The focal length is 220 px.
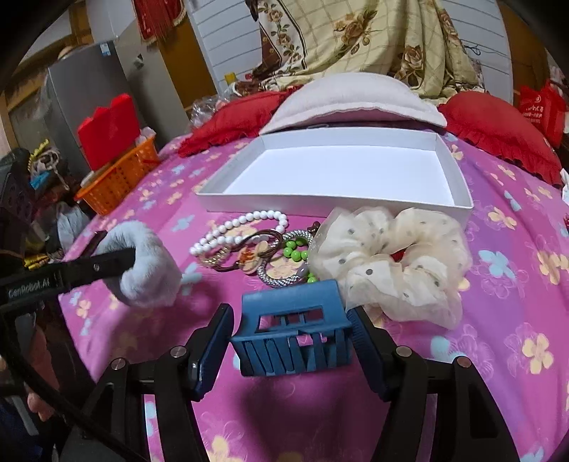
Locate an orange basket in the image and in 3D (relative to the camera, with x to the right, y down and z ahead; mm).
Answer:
(117, 178), at (-493, -217, 473)

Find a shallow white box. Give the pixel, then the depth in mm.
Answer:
[320,206], 219 mm

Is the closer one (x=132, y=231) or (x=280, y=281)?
(x=132, y=231)

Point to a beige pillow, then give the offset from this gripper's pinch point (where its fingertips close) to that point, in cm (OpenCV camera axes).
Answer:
[352, 100], offset (13.9, -36.0, 23.9)

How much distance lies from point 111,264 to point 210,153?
0.490 m

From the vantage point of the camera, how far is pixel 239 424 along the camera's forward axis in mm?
114

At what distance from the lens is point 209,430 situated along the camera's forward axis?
0.113 meters

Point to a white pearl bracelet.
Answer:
(242, 227)

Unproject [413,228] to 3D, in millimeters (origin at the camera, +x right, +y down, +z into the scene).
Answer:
(93, -18, 142)

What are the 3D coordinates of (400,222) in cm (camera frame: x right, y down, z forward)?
(8.4, -2.2, 14.6)

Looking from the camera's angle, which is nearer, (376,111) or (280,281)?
(280,281)

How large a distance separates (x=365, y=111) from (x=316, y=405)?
487 millimetres

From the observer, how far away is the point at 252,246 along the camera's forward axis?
0.728 feet

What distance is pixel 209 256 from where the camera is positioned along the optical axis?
9.21 inches

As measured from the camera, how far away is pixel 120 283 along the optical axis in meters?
0.127

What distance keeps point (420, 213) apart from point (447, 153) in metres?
0.173

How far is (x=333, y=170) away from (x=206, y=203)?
18.8 cm

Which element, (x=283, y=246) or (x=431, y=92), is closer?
(x=283, y=246)

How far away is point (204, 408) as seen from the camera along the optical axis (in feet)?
0.413

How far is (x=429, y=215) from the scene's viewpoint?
145 millimetres

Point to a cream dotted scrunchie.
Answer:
(391, 256)

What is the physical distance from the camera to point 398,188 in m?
0.235
